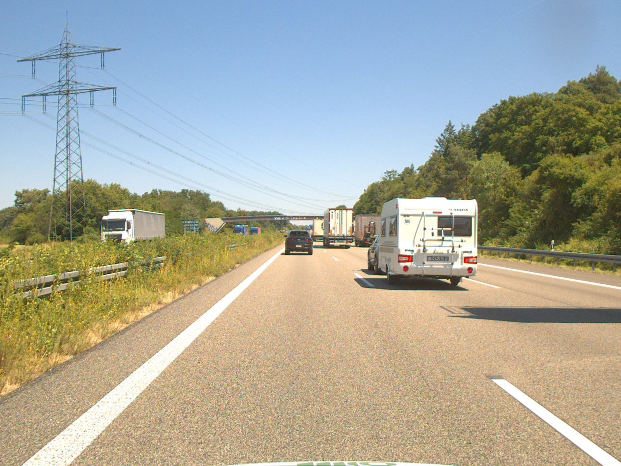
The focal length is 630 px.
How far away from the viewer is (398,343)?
8775 millimetres

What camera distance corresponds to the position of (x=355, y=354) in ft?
26.3

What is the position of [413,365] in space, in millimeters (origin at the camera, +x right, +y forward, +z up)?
(1214, 7400, -1487)

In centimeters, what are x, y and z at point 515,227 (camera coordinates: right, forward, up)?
(1639, 5012, 40)

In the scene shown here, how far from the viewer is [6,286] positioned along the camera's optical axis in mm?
7416

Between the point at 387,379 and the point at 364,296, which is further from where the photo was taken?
the point at 364,296

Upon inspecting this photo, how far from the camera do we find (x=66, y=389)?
6176 millimetres

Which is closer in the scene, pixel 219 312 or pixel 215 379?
pixel 215 379

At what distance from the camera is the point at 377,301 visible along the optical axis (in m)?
14.3

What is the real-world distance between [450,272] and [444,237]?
2.93ft

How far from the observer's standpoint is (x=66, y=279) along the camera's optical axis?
37.0 feet

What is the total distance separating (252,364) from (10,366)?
2569 mm

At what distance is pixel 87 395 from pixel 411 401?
3.00 m

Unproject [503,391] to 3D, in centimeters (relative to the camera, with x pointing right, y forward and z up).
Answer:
(192, 622, -150)

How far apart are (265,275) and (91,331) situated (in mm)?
13311

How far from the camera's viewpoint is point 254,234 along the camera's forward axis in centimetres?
5838

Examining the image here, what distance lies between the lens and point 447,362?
7524mm

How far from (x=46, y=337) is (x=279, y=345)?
9.74 feet

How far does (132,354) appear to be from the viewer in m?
7.87

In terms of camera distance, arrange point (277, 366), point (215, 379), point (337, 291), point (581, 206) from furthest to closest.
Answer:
point (581, 206) > point (337, 291) > point (277, 366) > point (215, 379)

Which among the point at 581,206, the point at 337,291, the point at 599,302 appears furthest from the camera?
the point at 581,206

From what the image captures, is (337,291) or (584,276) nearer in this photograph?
(337,291)

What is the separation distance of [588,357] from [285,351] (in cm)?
385
